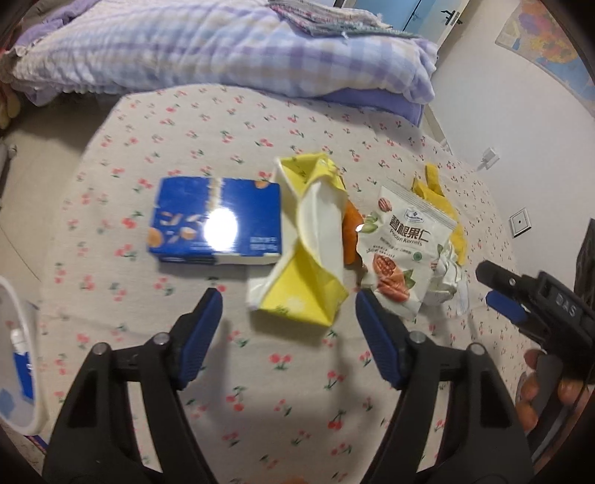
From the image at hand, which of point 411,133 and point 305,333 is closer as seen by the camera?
point 305,333

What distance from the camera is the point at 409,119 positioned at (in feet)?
1.036

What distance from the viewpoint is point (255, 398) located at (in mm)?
122

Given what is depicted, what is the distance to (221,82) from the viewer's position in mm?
279

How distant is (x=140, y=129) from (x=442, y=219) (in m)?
0.321

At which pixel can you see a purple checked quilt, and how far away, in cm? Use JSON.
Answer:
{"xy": [208, 44], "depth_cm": 25.4}

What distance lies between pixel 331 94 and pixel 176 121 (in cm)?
21.9

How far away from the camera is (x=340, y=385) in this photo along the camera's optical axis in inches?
5.48

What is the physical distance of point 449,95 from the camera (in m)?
1.141

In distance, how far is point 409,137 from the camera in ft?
1.027

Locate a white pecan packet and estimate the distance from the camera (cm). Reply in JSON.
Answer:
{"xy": [402, 245], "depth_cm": 16.6}

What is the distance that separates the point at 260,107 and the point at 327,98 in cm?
11.1

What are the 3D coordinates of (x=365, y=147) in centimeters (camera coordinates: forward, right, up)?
(27.0, 9.9, 11.1)

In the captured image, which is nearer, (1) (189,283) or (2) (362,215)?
(1) (189,283)

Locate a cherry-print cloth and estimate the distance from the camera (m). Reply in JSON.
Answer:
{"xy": [231, 123], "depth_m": 0.231}

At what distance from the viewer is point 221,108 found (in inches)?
9.43

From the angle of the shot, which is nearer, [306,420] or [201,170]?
[306,420]

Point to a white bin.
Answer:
(18,357)

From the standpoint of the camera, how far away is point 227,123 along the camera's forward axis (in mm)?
230

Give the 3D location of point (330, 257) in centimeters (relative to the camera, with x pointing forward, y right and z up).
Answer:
(13.0, 2.4, -1.3)

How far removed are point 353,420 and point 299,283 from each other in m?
0.122

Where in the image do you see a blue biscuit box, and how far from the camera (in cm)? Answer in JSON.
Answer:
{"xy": [215, 220], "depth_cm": 14.4}
